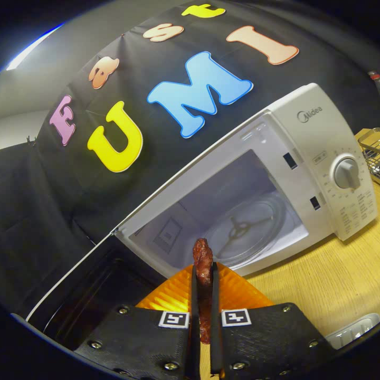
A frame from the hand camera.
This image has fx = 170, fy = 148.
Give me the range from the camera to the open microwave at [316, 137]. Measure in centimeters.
13.1 cm
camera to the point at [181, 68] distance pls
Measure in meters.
0.519 m
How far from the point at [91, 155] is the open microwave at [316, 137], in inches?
34.9 in
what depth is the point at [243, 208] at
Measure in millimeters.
436 mm
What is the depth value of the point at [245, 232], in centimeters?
34.6 cm
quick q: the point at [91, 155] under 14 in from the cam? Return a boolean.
false
